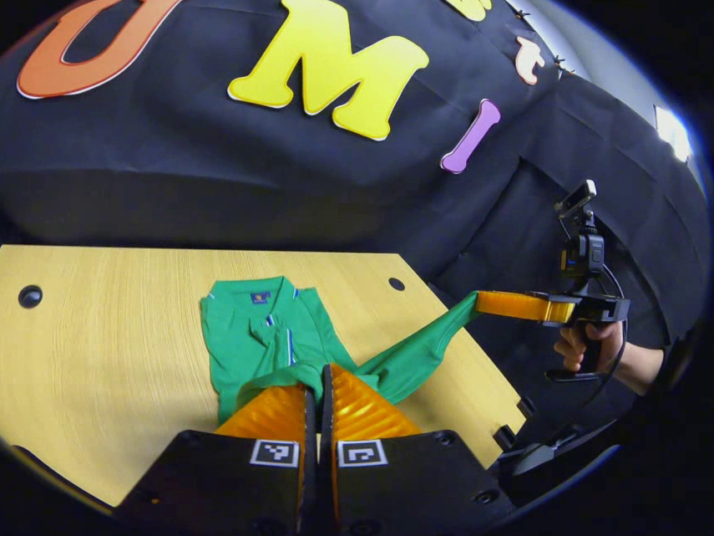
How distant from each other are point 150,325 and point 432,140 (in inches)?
27.97

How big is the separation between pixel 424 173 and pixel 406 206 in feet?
0.38

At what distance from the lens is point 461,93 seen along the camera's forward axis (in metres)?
0.49

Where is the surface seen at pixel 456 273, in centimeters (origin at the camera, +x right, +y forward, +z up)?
(41.1, 104.8, -2.8)

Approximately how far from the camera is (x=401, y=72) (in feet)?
1.33

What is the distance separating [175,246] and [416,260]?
76.6cm

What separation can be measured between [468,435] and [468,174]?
0.78 metres

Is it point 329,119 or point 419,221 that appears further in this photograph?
point 419,221

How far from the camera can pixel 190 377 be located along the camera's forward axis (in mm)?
280

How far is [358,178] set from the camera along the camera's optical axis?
0.56m

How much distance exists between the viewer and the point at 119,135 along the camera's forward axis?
0.757 feet

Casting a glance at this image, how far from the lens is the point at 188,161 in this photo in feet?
1.12

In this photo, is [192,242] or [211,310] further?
[192,242]

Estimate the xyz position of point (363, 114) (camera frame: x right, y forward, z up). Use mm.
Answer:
(23, 447, 342)

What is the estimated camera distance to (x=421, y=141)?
551 mm

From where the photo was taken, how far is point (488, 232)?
0.93 meters

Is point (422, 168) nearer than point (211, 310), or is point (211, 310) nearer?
point (211, 310)
